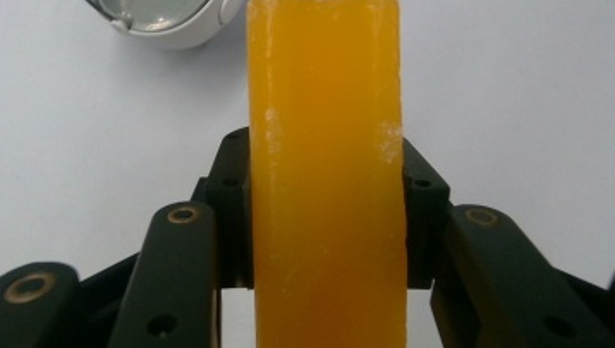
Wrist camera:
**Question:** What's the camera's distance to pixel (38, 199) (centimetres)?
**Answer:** around 22.0 centimetres

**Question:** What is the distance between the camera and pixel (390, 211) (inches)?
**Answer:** around 3.2 inches

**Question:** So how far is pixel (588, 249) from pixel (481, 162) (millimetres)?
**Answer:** around 71 millimetres

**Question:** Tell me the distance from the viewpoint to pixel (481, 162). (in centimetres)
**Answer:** around 21.3 centimetres

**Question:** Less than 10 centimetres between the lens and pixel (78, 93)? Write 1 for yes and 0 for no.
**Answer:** 0

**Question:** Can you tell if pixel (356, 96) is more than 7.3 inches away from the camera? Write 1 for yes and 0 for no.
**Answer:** 0

